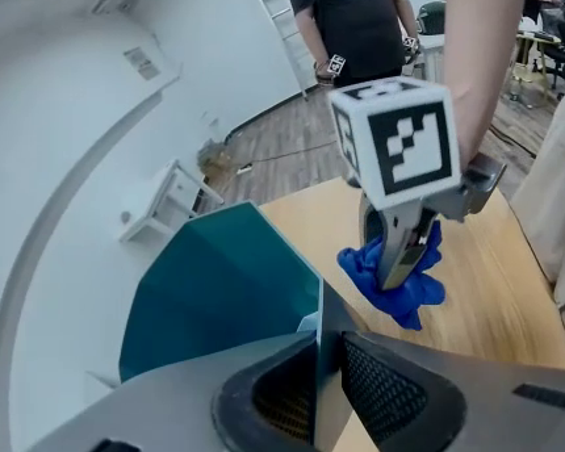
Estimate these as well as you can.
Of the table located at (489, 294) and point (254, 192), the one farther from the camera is point (254, 192).
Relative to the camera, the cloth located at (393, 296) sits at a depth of 185 mm.
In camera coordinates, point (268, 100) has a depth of 3380 mm.
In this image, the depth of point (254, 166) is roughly 2627 mm.
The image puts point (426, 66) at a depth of 980 mm.
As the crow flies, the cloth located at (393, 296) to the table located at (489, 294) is 230 mm.
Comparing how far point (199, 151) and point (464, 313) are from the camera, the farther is point (199, 151).
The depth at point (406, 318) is 191 mm.
